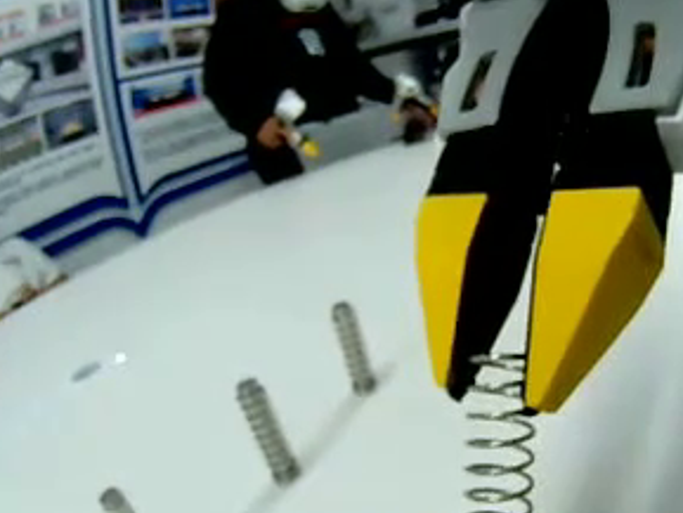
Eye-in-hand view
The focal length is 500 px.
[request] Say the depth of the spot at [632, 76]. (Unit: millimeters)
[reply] 99 mm
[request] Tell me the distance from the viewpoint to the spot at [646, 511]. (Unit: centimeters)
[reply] 15.5 cm
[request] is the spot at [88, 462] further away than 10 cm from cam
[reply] Yes
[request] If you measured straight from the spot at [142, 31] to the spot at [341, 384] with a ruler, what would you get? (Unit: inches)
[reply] 95.0 in
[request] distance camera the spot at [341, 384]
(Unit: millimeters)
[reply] 322 mm
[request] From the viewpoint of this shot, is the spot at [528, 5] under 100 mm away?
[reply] No
